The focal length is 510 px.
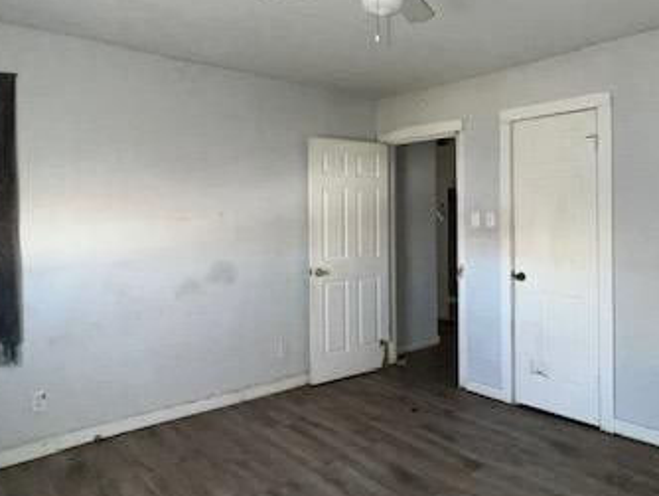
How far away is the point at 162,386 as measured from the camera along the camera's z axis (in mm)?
3563

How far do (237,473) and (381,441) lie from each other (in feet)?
2.74

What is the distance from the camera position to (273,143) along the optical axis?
155 inches

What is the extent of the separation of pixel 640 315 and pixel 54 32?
12.5 feet

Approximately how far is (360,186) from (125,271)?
1.94 meters

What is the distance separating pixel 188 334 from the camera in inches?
143

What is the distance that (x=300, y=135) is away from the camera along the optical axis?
4059mm

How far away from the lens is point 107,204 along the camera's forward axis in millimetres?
3285

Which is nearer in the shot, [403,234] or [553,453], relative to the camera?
[553,453]

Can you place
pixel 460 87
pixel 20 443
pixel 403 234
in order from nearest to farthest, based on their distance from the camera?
pixel 20 443
pixel 460 87
pixel 403 234

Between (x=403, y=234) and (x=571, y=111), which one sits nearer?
(x=571, y=111)

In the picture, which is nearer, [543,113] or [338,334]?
[543,113]

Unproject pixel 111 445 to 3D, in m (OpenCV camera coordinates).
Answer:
(-1.26, 1.15, 3.27)

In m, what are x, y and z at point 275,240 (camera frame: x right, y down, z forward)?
(-0.38, -0.08, 3.98)

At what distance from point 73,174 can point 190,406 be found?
1693 mm

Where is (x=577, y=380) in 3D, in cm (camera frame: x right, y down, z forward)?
(162, 84, 319)

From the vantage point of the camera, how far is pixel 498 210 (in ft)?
11.8

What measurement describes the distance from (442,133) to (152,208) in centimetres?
221

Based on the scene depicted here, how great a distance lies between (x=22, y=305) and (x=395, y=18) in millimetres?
2620

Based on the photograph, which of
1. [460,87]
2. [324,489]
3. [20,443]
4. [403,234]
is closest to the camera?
[324,489]

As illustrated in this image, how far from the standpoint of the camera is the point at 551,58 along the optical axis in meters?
3.15

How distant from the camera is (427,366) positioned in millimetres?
4479

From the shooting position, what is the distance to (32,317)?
3.11m
